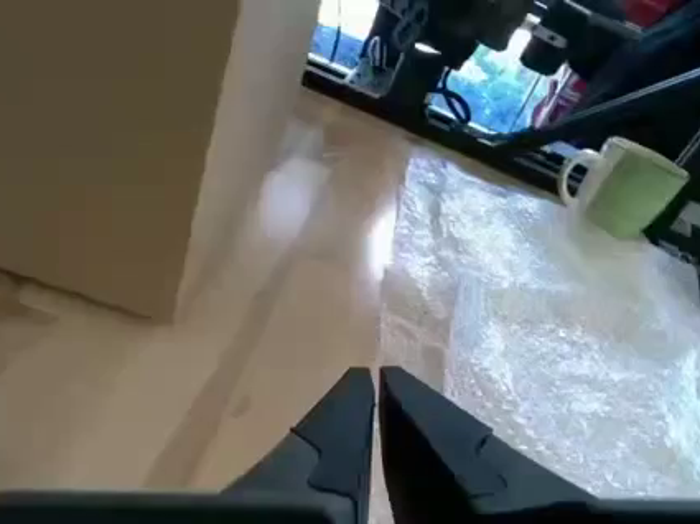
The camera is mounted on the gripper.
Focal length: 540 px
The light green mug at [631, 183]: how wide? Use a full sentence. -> The width across the light green mug at [631, 183] works out to 10.6 centimetres.
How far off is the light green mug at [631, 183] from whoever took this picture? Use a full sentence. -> The light green mug at [631, 183] lies at roughly 53.9 centimetres from the camera.
